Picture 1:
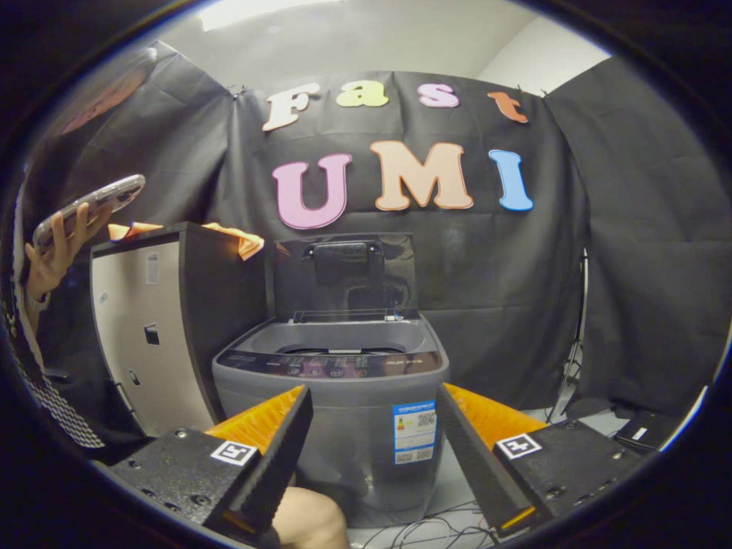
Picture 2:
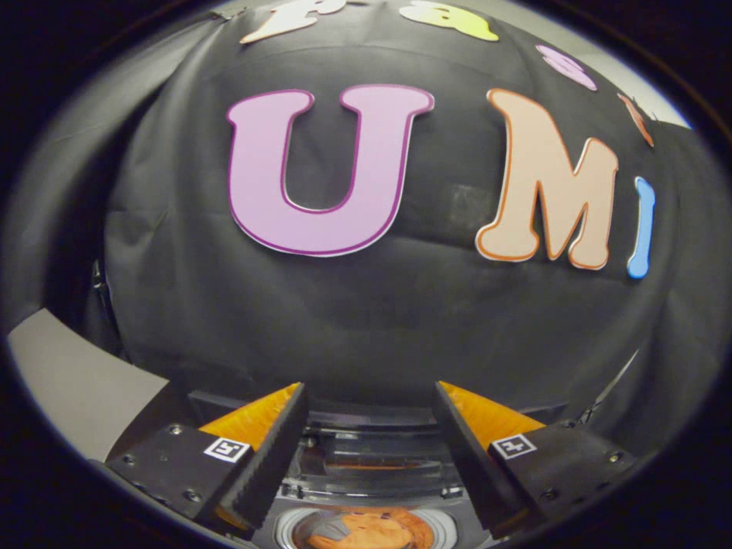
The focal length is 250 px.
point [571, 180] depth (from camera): 10 inches
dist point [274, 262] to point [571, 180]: 18 inches
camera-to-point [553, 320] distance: 13 inches
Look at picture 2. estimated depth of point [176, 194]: 11 inches
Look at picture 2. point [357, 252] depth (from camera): 12 inches
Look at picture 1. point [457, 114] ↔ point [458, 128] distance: 4 inches
